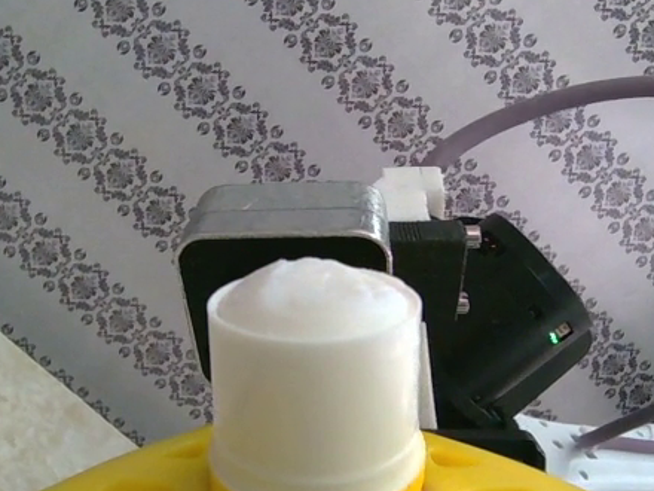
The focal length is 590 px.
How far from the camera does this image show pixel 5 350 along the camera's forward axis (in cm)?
61.8

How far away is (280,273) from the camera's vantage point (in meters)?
0.063

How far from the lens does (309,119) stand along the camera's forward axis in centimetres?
65.3

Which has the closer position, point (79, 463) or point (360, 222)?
point (360, 222)

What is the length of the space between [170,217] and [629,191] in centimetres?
53.9

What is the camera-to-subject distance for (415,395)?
2.55 inches

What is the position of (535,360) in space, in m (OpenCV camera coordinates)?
(0.078, 0.043, 0.219)

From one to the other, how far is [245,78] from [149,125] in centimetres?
12.0

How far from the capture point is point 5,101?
2.072 feet

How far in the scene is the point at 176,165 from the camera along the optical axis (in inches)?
25.98

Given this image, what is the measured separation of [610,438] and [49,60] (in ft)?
2.058

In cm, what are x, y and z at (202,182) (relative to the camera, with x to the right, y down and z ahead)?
(-14.2, -7.2, 66.6)

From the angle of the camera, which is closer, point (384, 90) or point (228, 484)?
point (228, 484)

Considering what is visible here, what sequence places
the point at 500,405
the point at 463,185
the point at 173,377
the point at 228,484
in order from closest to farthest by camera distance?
the point at 228,484
the point at 500,405
the point at 463,185
the point at 173,377

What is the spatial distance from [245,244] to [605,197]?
673 mm

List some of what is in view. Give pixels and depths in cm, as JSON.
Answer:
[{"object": "white cap", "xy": [314, 359], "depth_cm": 5.6}]

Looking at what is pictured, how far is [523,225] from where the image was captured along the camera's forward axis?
0.697m

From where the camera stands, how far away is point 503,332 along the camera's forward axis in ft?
0.701
